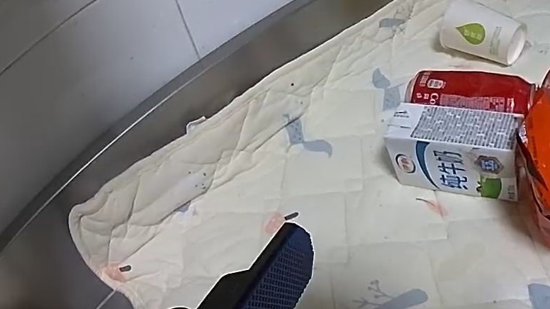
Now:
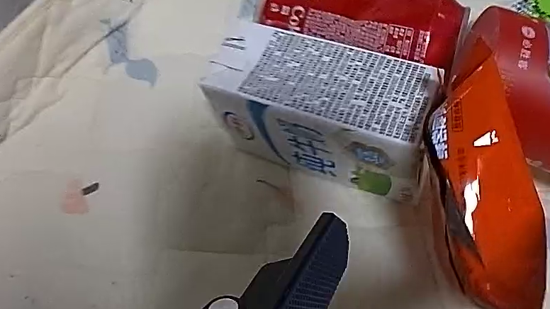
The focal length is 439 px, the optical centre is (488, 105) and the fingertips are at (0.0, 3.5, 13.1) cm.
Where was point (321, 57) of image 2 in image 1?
[455, 116]
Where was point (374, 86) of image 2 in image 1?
[488, 126]
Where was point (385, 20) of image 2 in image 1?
[487, 95]
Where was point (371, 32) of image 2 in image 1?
[480, 102]
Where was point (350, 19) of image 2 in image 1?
[466, 97]
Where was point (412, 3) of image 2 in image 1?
[500, 85]
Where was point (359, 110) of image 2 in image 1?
[481, 138]
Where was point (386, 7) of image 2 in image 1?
[486, 88]
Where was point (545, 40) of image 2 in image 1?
out of view
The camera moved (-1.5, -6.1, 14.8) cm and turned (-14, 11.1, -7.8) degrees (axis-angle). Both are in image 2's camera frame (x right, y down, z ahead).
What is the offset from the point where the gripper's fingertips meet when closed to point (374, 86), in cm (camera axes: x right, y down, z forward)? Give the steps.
In image 1: (488, 126)
Lens distortion: small
With the camera's turn undone = (488, 126) rotated by (14, -11.1, 7.8) degrees = (405, 11)
Shift in y = 11 - 86 = -75 px
Pixels from centre = 11 - 105 = -94 px
Depth = (focal length * move down - pixels from centre * move ahead) / shift = (439 * (-6.1) - (-94) * 14.8) / (-75) = (-2677.9 - (-1391.2)) / (-75) = -1286.7 / (-75) = 17.2 cm
Right of the camera = (x - centre x) * depth / focal length = (374 - 488) * 17.2 / 439 = -4.5 cm
Down from the camera = (y - centre y) * depth / focal length = (86 - 105) * 17.2 / 439 = -0.7 cm
From the fingertips = (right, down, depth) - fingertips = (-4.5, -0.7, 17.2) - (0.0, 3.5, 13.1) = (-4.5, -4.2, 4.1) cm
Between the fingers? no
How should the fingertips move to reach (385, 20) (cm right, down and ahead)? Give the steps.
In image 1: (487, 95)
Lens distortion: too large to triangulate
Depth by eye ≈ 20.8 cm
Right of the camera ≈ -5.1 cm
Down from the camera ≈ -4.2 cm
From the fingertips = (right, down, depth) - fingertips = (-5.1, -4.2, 20.8) - (0.0, 3.5, 13.1) = (-5.1, -7.7, 7.7) cm
Between the fingers? no
